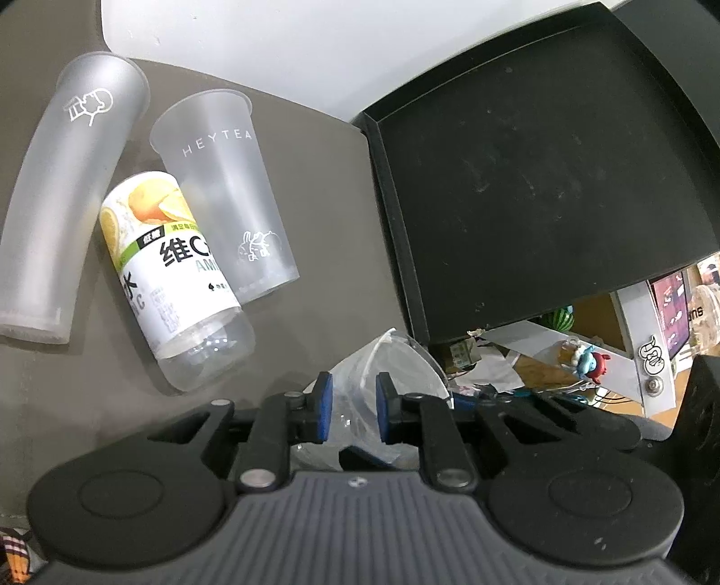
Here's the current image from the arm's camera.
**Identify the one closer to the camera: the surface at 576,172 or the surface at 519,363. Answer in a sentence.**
That's the surface at 576,172.

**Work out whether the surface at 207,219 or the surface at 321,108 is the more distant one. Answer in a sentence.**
The surface at 321,108 is farther.

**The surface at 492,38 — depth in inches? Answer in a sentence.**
The depth is 12.5 inches.

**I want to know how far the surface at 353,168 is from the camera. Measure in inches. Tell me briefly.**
Roughly 15.3 inches from the viewpoint.

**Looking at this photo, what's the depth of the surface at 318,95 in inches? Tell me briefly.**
Somewhere near 15.3 inches.

